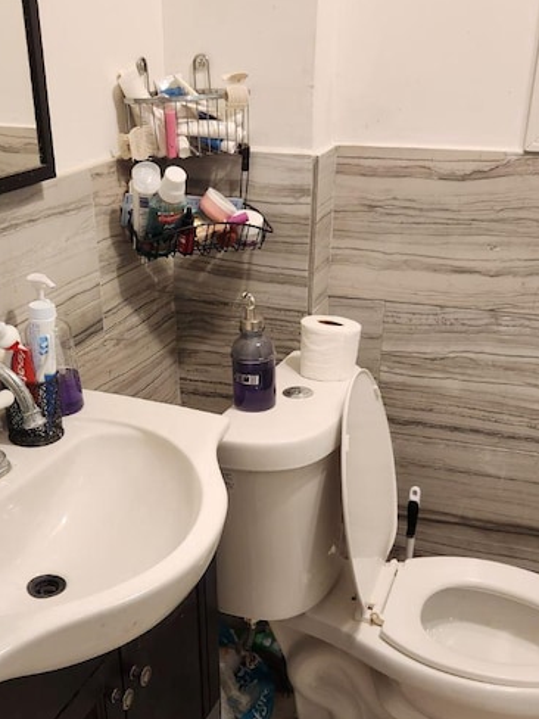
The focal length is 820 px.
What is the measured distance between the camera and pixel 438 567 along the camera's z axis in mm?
1710

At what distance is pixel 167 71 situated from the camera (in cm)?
173

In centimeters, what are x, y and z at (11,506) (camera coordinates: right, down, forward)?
(-36, 20, 111)

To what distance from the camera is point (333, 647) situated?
1638 mm

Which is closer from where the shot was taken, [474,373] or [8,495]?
[8,495]

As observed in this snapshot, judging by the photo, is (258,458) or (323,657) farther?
(323,657)

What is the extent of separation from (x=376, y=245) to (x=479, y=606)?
796 mm

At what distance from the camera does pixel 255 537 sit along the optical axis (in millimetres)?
1478

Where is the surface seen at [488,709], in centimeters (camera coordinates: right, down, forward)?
(39, 62, 141)

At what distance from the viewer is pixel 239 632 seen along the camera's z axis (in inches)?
76.2

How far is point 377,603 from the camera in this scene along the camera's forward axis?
1578mm

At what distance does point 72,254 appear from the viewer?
4.85 ft

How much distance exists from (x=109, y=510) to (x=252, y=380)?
385mm

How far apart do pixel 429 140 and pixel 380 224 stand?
0.19 m

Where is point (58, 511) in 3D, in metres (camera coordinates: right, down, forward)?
(-0.32, 0.23, 1.19)

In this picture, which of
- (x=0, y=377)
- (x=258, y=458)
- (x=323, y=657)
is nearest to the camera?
(x=0, y=377)

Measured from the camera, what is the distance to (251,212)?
166cm

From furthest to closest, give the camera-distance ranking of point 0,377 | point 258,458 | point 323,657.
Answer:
point 323,657
point 258,458
point 0,377

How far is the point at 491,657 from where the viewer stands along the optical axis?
1.64 meters

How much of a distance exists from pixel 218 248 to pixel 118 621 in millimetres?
922

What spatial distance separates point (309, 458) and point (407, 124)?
731mm

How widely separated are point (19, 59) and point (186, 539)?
2.61 feet
